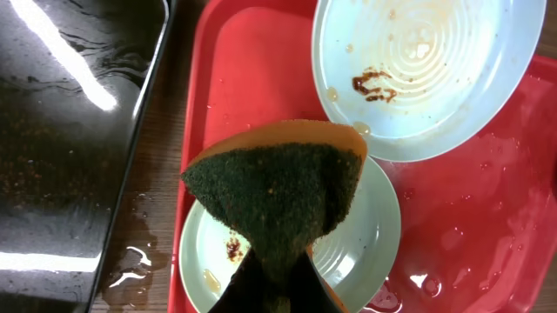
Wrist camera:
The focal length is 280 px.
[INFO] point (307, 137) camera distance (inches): 3.2
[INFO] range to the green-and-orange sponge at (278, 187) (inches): 3.0
